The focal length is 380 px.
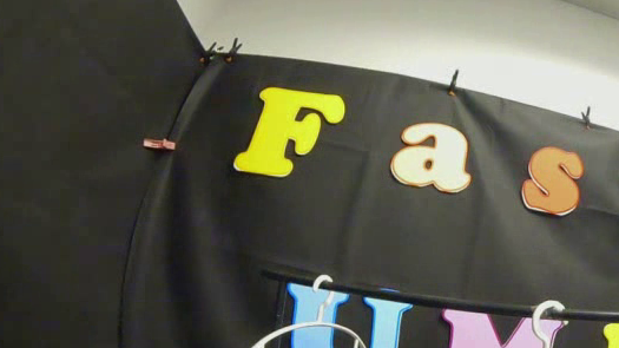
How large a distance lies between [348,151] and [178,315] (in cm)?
73.0

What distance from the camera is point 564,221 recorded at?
905 millimetres

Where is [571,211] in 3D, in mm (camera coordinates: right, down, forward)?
(765, 116, 913)

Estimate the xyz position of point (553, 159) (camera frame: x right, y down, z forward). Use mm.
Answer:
(749, -69, 999)

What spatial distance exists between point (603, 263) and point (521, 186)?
0.37 m

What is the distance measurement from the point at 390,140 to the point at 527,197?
1.488ft

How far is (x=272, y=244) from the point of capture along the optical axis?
1011 millimetres

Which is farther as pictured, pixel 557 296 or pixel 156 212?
pixel 156 212

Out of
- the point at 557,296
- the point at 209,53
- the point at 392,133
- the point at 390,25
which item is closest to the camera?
the point at 557,296

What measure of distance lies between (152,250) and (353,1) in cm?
169.1

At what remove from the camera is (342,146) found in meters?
1.10

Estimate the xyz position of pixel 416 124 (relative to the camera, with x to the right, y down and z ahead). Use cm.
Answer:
(31.9, -17.5, 111.6)

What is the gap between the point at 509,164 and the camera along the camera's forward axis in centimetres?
101.7

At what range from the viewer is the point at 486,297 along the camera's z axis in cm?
85.8

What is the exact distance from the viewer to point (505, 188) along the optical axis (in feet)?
3.23

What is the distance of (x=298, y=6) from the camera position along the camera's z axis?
197.2 cm

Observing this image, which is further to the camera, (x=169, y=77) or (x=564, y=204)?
(x=169, y=77)

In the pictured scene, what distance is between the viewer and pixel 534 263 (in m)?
0.87

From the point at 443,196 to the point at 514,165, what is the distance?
260mm

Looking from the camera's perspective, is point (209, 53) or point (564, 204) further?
point (209, 53)

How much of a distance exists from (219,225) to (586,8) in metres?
2.42

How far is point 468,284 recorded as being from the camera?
0.88m

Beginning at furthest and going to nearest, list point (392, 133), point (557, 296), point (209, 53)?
1. point (209, 53)
2. point (392, 133)
3. point (557, 296)
